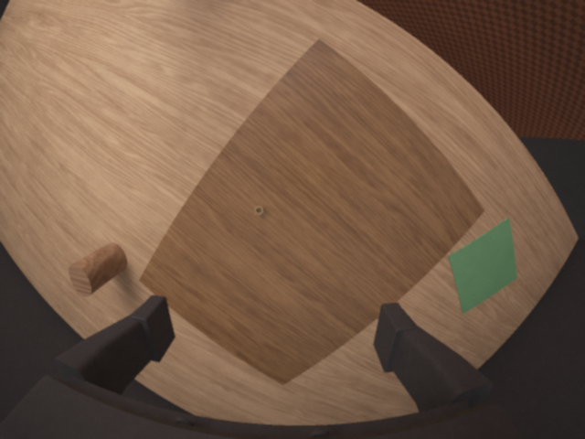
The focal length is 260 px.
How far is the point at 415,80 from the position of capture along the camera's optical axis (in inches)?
9.17

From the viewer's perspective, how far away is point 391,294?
30.3cm

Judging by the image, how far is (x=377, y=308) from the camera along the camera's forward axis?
31.0 centimetres

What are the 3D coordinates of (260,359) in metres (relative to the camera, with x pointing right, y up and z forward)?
(-0.048, -0.215, 0.352)

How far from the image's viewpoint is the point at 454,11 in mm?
321

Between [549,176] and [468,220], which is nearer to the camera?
[468,220]

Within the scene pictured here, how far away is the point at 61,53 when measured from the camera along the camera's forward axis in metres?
0.243

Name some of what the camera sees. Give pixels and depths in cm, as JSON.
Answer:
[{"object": "tile", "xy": [484, 266], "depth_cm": 28.1}, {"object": "nut", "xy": [257, 211], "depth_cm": 28.5}, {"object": "cylinder", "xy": [97, 268], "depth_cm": 26.4}]

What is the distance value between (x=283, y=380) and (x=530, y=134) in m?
0.854

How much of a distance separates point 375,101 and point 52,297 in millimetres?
721

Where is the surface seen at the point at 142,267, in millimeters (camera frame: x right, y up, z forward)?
(-220, -70, 327)

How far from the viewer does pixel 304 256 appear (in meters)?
0.298

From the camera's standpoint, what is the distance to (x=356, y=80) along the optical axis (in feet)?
0.786

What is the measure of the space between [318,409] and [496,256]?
1.293 ft

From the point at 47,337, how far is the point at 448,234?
2.567ft

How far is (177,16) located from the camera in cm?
22.9

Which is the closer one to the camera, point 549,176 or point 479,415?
point 479,415

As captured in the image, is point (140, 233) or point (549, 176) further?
point (549, 176)
